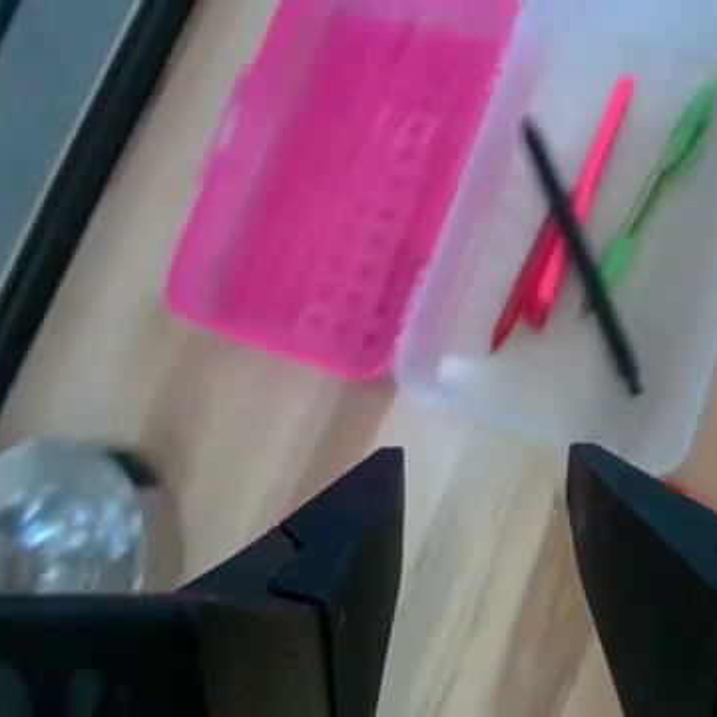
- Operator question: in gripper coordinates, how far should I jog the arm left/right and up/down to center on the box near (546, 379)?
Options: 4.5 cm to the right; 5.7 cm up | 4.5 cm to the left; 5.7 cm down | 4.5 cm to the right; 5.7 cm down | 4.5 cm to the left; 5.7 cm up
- 4.5 cm to the right; 5.7 cm down
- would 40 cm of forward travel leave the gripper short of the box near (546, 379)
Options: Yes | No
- No
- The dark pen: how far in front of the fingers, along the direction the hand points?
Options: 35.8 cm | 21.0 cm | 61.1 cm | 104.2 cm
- 21.0 cm
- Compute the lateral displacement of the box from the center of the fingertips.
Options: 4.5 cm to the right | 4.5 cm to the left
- 4.5 cm to the right
